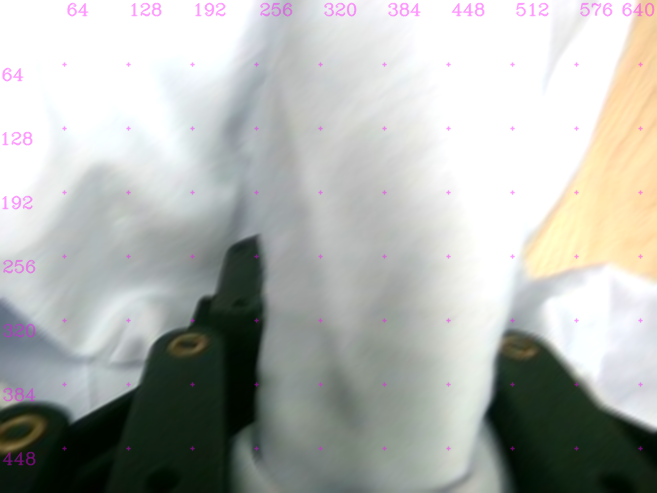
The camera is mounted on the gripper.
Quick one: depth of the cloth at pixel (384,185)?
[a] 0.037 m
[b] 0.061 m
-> [b]
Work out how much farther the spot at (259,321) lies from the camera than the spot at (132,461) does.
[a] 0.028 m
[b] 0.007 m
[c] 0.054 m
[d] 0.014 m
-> [a]
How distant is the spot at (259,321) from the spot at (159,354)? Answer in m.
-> 0.017 m
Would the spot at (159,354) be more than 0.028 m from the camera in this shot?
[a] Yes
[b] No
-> [a]
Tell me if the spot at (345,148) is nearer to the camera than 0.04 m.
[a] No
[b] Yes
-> [a]
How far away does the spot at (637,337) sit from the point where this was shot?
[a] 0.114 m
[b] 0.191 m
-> [a]
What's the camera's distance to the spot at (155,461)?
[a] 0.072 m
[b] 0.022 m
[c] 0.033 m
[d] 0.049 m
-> [d]
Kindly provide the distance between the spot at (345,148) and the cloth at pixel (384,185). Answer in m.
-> 0.009 m
